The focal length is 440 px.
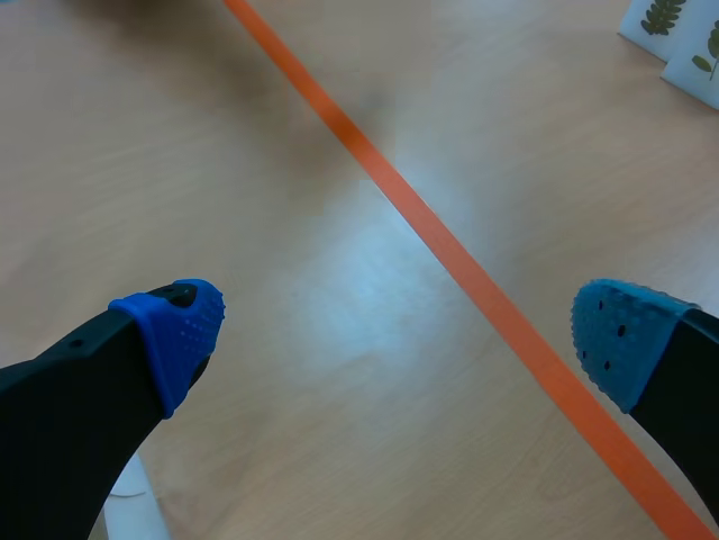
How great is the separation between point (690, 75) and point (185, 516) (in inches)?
17.60

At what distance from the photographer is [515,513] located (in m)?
0.210

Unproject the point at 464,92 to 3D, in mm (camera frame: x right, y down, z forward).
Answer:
(79, -145, 344)

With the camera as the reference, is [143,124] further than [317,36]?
No

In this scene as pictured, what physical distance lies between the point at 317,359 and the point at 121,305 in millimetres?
171

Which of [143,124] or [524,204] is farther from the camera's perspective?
[143,124]

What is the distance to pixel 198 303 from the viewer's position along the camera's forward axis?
0.095 metres

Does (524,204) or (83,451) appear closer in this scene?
(83,451)

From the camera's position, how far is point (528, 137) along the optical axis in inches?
12.64

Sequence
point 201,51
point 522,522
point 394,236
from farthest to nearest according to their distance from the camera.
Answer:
point 201,51 → point 394,236 → point 522,522

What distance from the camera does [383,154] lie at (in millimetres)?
317

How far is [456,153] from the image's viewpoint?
1.035ft

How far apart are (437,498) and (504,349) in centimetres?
8.7

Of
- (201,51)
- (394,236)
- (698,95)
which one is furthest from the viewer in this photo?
(201,51)

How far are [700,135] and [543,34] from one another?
151 millimetres

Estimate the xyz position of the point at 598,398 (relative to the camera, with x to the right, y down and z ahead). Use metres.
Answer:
(0.126, 0.064, 0.235)

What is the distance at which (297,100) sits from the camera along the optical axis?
0.344 meters

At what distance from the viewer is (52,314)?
26.4 cm

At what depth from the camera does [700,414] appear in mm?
80

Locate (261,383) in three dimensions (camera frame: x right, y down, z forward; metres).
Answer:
(-0.056, 0.057, 0.242)

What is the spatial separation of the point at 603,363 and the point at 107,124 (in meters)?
0.372

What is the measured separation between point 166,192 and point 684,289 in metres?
0.338

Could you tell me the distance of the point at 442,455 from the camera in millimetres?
223
